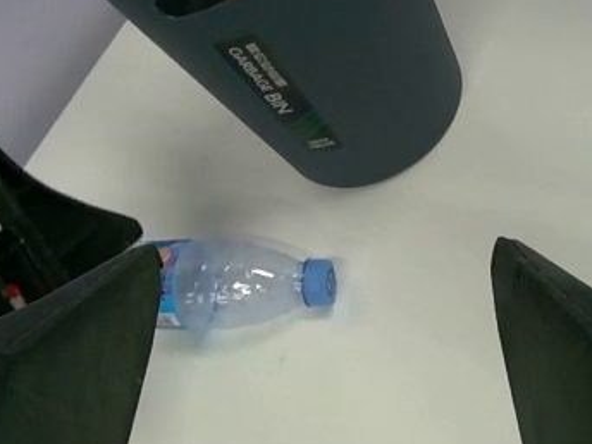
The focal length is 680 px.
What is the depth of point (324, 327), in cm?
46.2
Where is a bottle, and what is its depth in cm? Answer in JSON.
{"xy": [221, 284], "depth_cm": 44.7}
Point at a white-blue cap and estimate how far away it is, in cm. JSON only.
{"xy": [317, 276], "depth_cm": 45.5}
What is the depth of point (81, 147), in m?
0.71
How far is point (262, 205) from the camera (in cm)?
54.9
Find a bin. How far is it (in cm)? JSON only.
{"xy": [329, 57], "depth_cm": 39.8}
